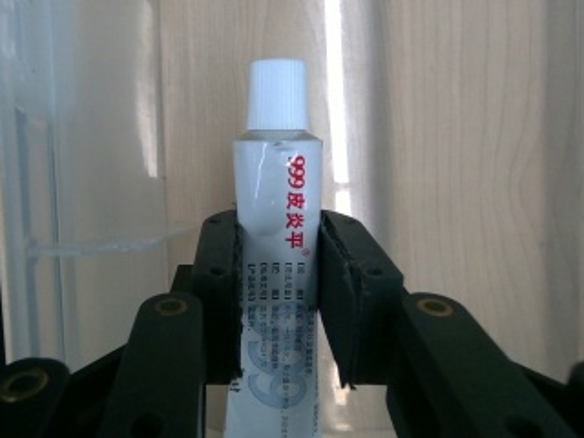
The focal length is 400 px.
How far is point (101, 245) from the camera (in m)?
0.17
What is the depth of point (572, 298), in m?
0.17
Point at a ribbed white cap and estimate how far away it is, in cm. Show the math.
Pixel: (278, 75)
Edges: (277, 59), (277, 128)
Apparent span = 128 − 59 = 69 px
Real span ≈ 1.6 cm
Depth = focal length × real span / apparent span = 400 × 1.6 / 69 = 9.3 cm
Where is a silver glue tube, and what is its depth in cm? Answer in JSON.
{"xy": [278, 150], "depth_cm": 9.1}
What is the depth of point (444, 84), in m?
0.17
